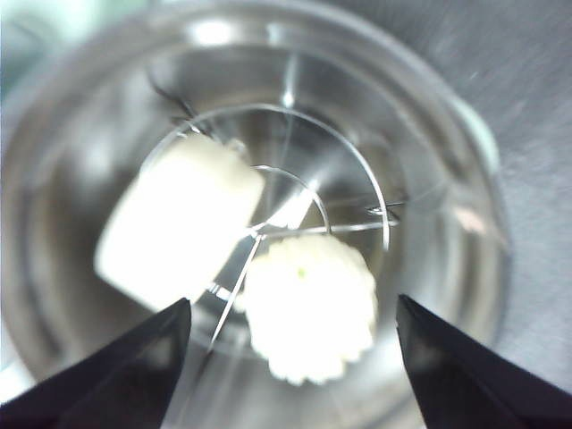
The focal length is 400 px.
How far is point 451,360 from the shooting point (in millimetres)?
86

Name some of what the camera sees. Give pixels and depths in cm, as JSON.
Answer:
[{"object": "ridged shell-shaped bun", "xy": [310, 306], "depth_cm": 14.2}, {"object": "smooth cream-white block", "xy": [179, 219], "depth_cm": 13.0}]

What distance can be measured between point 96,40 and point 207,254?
9.0 centimetres

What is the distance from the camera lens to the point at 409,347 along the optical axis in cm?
10.9

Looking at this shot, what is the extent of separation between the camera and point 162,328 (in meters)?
0.100

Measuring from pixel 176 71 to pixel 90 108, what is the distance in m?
0.037

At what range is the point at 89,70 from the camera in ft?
0.494

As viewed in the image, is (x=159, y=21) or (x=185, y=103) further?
(x=185, y=103)

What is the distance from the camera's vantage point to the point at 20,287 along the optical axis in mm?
127

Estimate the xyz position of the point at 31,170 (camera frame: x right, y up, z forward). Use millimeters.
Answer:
(-87, 14, 135)

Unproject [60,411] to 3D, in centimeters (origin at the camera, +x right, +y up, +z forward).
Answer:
(-3.9, -3.4, 6.8)

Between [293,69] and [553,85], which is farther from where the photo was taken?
[553,85]

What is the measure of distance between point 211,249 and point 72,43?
9.8 cm

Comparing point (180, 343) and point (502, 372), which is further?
point (180, 343)

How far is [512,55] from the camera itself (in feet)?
0.736

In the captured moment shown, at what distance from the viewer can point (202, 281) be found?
0.460ft

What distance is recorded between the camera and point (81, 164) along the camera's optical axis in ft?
0.496

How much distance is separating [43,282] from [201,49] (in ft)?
0.343
